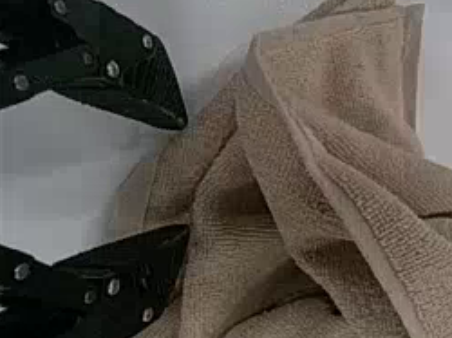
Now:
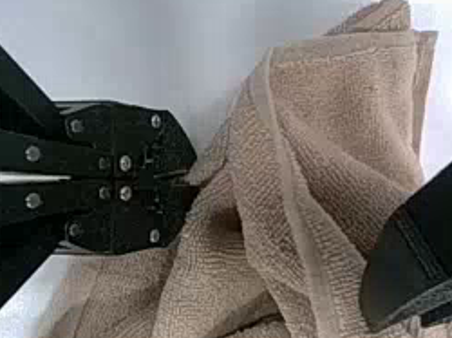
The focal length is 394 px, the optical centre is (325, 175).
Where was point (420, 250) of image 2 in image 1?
moved
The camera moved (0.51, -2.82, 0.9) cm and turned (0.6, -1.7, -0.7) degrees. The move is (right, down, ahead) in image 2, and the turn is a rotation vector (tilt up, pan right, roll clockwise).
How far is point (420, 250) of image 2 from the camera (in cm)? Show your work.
In image 1: it moved, so can't triangulate
Depth by eye ≈ 10.7 cm
